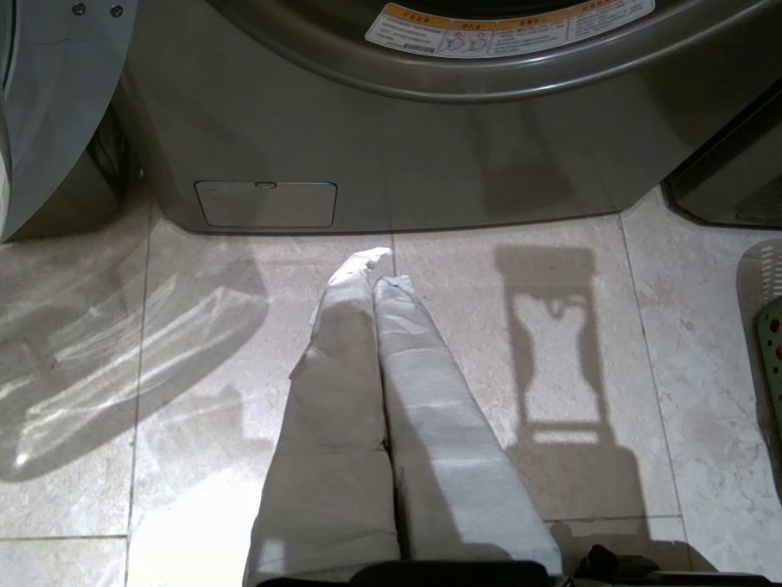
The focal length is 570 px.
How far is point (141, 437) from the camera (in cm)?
68.4
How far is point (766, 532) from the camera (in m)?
0.673
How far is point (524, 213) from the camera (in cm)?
74.1
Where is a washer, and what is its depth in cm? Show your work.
Pixel: (328, 118)
Opposite edges: (127, 115), (734, 115)
Size in pixels = 734 - 127 = 607 px
True size ≈ 61.5 cm
Distance = focal length × true size / size in pixels = 570 × 61.5 / 607 = 57.8 cm
